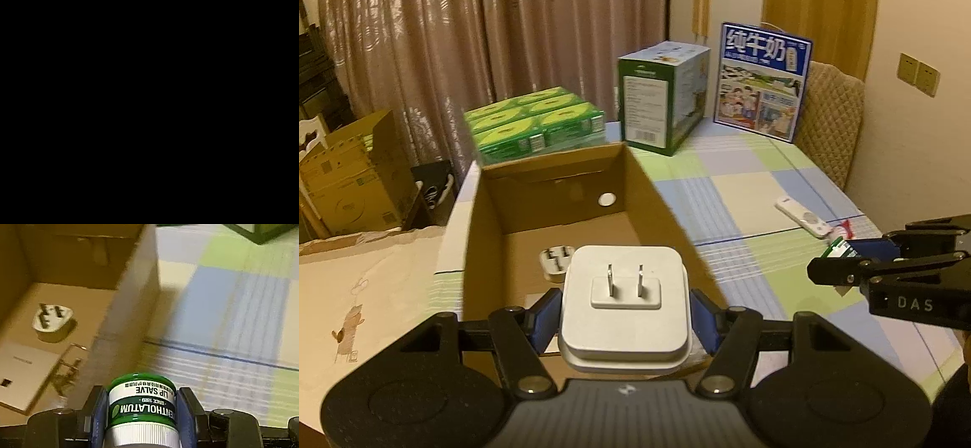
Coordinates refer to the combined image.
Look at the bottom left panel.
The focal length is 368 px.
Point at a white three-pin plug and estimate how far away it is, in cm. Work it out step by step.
Pixel: (53, 322)
Opposite edges: (49, 342), (59, 305)
Span in the image = sqrt((59 - 49)**2 + (342 - 305)**2) = 38 px
Real span ~ 4.9 cm
Depth = focal length * real span / span in the image = 368 * 4.9 / 38 = 47.5 cm
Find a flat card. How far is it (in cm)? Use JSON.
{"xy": [17, 373], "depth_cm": 41.1}
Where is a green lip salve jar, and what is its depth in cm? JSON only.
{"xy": [141, 410], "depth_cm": 12.3}
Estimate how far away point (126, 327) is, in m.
0.360
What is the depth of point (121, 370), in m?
0.357
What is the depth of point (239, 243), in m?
0.604
